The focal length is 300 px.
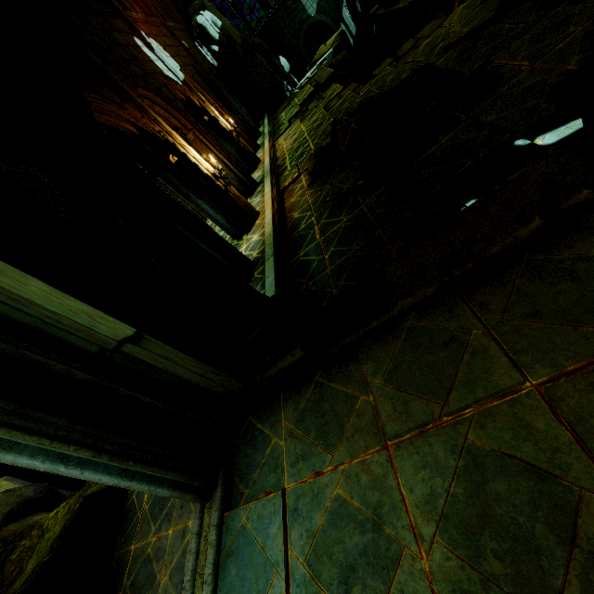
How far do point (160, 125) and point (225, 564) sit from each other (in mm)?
9051

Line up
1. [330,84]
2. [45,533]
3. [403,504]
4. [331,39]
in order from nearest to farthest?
[403,504] < [45,533] < [330,84] < [331,39]

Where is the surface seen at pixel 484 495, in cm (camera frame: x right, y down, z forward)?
(114, 120, 179)

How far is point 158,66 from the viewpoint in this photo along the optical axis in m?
10.8

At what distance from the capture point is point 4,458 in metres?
2.26

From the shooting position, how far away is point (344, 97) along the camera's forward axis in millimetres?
11344

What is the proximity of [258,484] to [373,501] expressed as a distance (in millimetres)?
1338

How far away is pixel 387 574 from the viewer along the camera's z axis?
1.90m

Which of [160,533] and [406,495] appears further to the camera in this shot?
[160,533]

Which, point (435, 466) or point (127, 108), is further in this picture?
point (127, 108)

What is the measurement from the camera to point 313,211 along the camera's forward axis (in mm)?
7727

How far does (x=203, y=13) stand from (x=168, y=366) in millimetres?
26540

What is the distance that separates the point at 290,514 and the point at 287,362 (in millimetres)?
1330

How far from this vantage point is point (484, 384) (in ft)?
6.84

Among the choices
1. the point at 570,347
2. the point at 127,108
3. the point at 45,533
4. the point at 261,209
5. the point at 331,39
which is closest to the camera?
the point at 570,347

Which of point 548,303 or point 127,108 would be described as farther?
point 127,108

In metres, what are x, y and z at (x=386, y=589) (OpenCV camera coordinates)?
(0.56, 1.84, 1.86)

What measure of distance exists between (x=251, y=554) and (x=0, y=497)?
9.03 m

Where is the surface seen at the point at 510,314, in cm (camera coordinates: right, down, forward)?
(163, 13, 226)

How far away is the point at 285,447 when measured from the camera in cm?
302

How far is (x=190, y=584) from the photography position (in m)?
2.79

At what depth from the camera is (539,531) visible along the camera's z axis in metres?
1.57

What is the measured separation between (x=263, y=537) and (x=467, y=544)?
1.69 metres
